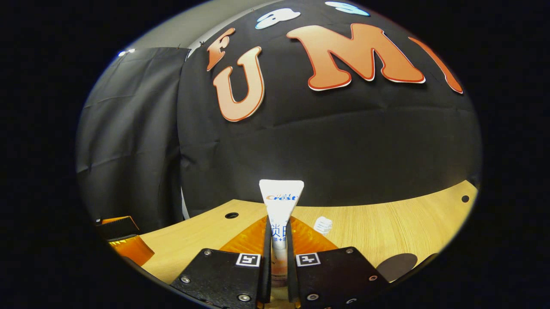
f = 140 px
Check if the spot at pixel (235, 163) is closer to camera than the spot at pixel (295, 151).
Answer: nope
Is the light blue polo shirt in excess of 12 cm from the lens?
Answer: can't see any light blue polo shirt
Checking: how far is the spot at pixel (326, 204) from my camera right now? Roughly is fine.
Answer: about 42 cm
